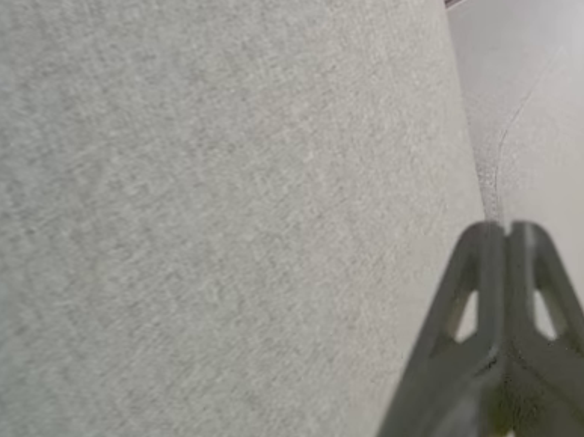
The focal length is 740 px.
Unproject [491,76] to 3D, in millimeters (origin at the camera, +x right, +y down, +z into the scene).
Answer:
(206, -151, 753)

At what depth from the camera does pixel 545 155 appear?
0.718 meters

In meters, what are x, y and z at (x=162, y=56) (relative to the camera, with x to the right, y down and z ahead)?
(-0.028, -0.037, 0.181)

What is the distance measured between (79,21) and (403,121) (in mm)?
167

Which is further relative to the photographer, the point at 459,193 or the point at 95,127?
the point at 459,193

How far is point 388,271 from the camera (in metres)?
0.279

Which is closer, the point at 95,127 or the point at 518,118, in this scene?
the point at 95,127

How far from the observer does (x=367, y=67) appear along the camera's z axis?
0.274 metres

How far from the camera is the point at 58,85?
0.157m

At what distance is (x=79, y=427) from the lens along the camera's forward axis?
160 millimetres

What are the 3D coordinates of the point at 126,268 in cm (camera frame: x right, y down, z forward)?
(-3.3, 1.0, 17.0)

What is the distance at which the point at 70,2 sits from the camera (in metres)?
0.160

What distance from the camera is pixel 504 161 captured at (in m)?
0.631

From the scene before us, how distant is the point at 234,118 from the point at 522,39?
0.781m

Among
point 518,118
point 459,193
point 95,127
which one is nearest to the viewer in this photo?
point 95,127

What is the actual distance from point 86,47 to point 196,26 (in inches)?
1.41

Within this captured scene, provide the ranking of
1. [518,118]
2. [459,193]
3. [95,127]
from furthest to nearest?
[518,118]
[459,193]
[95,127]

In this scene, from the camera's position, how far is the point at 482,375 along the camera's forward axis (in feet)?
0.247

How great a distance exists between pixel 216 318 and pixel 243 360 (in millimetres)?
16

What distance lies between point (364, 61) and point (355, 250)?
7.1cm

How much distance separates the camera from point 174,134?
0.183 metres

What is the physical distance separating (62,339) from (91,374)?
0.010 m
